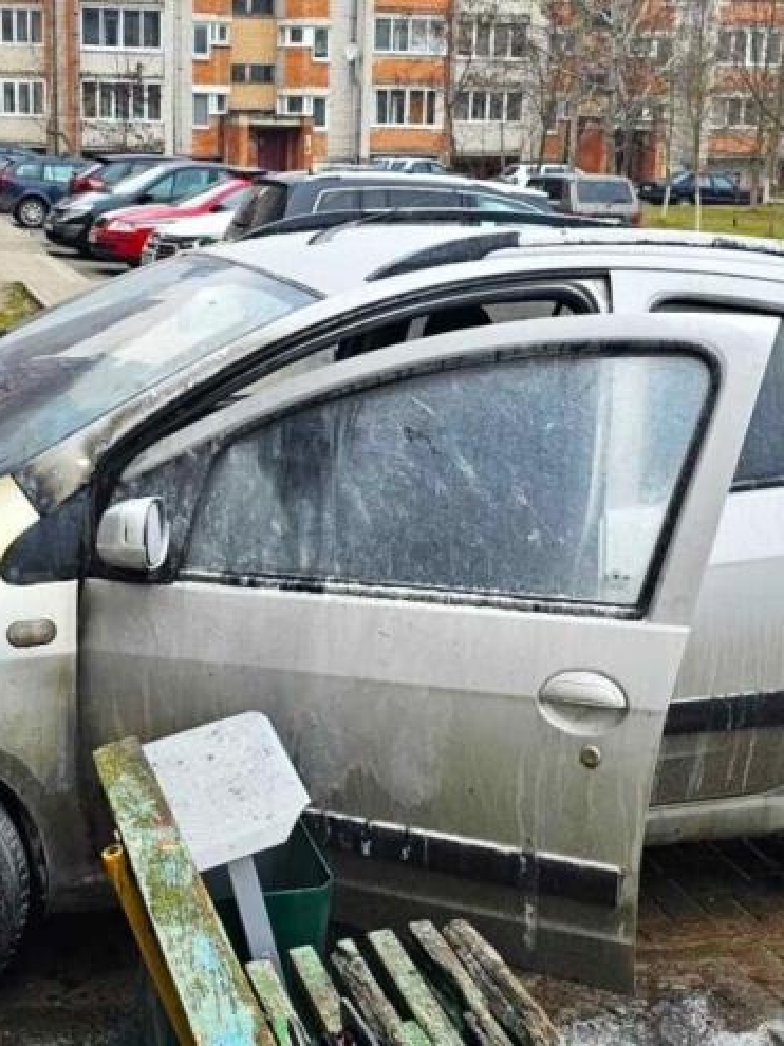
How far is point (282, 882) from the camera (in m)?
2.900
